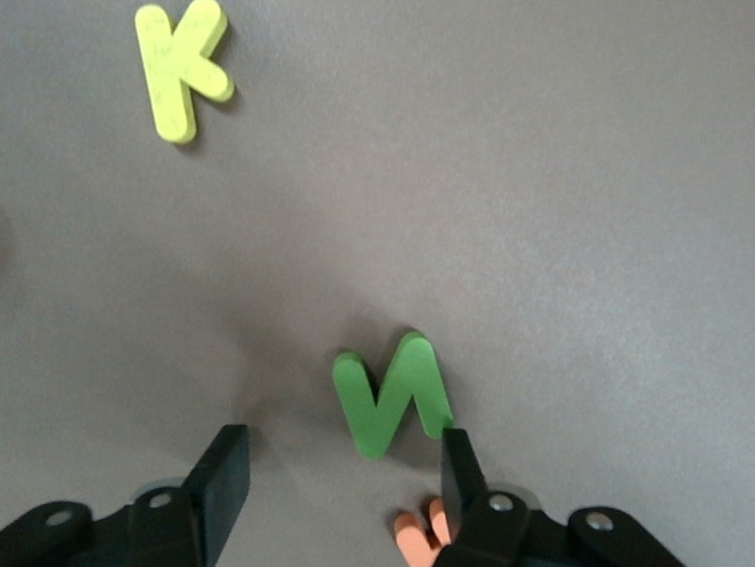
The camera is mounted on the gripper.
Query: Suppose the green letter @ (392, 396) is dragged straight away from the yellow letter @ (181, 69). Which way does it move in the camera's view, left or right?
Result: right
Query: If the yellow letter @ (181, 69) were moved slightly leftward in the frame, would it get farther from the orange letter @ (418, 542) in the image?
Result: yes
